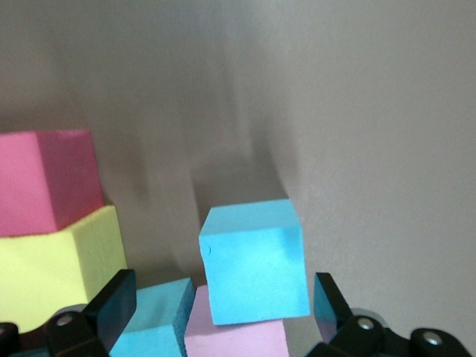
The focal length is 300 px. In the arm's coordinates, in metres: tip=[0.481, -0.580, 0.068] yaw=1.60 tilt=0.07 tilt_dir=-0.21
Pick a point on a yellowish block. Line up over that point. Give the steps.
Yellowish block: pixel (55, 266)
Where the gripper would land: (226, 282)
Gap right in the picture ≈ -0.103 m
Gap up in the picture ≈ 0.006 m
Picture right, in the arm's axes = (cos(yaw), sin(yaw)) = (cos(1.60), sin(1.60)) = (-0.029, 1.000)
Picture up, in the arm's axes = (-sin(yaw), cos(yaw)) = (-1.000, -0.029)
Move = gap right · picture right + gap up · picture up = -0.103 · (-0.029, 1.000) + 0.006 · (-1.000, -0.029) = (-0.003, -0.103) m
Target = tip + move = (0.481, -0.580) + (-0.003, -0.103) = (0.478, -0.683) m
Length of the move = √((-0.003)² + (-0.103)²) = 0.103 m
Lined up to begin with (within 0.02 m)? 0.103 ≥ 0.02, so no
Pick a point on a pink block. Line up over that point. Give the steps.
Pink block: pixel (234, 338)
Where the gripper would land: (226, 282)
Gap right in the picture ≈ 0.004 m
Gap up in the picture ≈ -0.033 m
Picture right, in the arm's axes = (cos(yaw), sin(yaw)) = (cos(1.60), sin(1.60)) = (-0.029, 1.000)
Picture up, in the arm's axes = (-sin(yaw), cos(yaw)) = (-1.000, -0.029)
Move = gap right · picture right + gap up · picture up = 0.004 · (-0.029, 1.000) + (-0.033) · (-1.000, -0.029) = (0.033, 0.005) m
Target = tip + move = (0.481, -0.580) + (0.033, 0.005) = (0.514, -0.575) m
Length of the move = √(0.033² + 0.005²) = 0.033 m
Lined up to begin with (within 0.02 m)? 0.033 ≥ 0.02, so no
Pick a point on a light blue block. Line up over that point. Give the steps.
Light blue block: pixel (254, 262)
Where the gripper would land: (226, 282)
Gap right in the picture ≈ 0.015 m
Gap up in the picture ≈ 0.013 m
Picture right, in the arm's axes = (cos(yaw), sin(yaw)) = (cos(1.60), sin(1.60)) = (-0.029, 1.000)
Picture up, in the arm's axes = (-sin(yaw), cos(yaw)) = (-1.000, -0.029)
Move = gap right · picture right + gap up · picture up = 0.015 · (-0.029, 1.000) + 0.013 · (-1.000, -0.029) = (-0.013, 0.015) m
Target = tip + move = (0.481, -0.580) + (-0.013, 0.015) = (0.468, -0.565) m
Length of the move = √((-0.013)² + 0.015²) = 0.01985 m
Lined up to begin with (within 0.02 m)? 0.01985 < 0.02, so yes
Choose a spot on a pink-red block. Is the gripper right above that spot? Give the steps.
Pink-red block: pixel (43, 177)
Where the gripper would land: (226, 282)
Gap right in the picture ≈ -0.106 m
Gap up in the picture ≈ 0.060 m
Picture right, in the arm's axes = (cos(yaw), sin(yaw)) = (cos(1.60), sin(1.60)) = (-0.029, 1.000)
Picture up, in the arm's axes = (-sin(yaw), cos(yaw)) = (-1.000, -0.029)
Move = gap right · picture right + gap up · picture up = -0.106 · (-0.029, 1.000) + 0.060 · (-1.000, -0.029) = (-0.057, -0.108) m
Target = tip + move = (0.481, -0.580) + (-0.057, -0.108) = (0.424, -0.688) m
Length of the move = √((-0.057)² + (-0.108)²) = 0.122 m
Lined up (within 0.02 m)? 0.122 ≥ 0.02, so no
